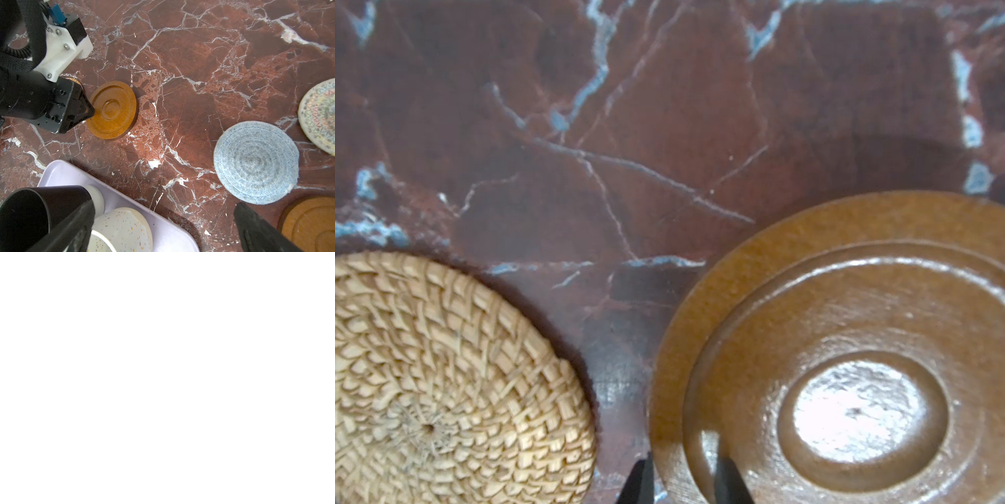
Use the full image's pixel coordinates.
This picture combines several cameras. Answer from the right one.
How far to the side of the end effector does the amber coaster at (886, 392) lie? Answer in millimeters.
right by 51 millimeters
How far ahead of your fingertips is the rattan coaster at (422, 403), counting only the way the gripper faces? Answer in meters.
around 0.018 meters
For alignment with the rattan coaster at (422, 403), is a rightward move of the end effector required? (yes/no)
no
